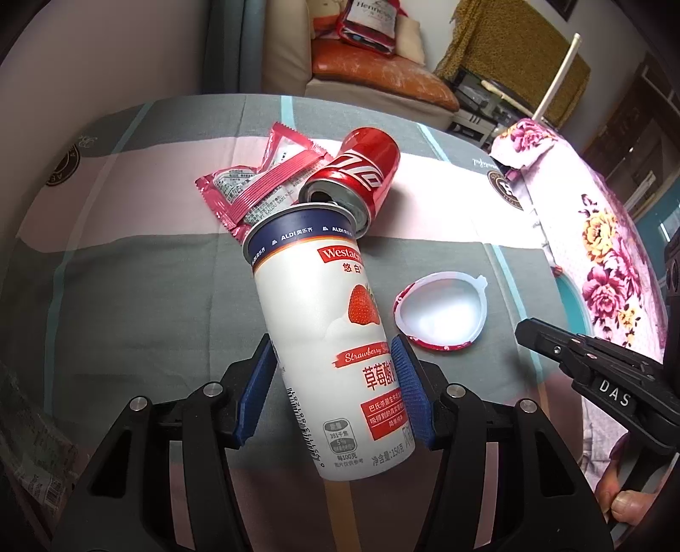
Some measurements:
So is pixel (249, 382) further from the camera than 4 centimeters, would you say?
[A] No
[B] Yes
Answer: B
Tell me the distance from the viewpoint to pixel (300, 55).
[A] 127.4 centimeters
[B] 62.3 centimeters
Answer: B
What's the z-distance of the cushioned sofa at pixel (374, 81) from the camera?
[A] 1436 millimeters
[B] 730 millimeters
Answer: B
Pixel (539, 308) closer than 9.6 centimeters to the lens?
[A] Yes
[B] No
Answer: B
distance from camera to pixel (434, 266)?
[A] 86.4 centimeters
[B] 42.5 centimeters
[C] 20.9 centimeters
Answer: C
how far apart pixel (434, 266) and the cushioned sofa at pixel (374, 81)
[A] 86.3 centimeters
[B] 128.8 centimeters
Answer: A
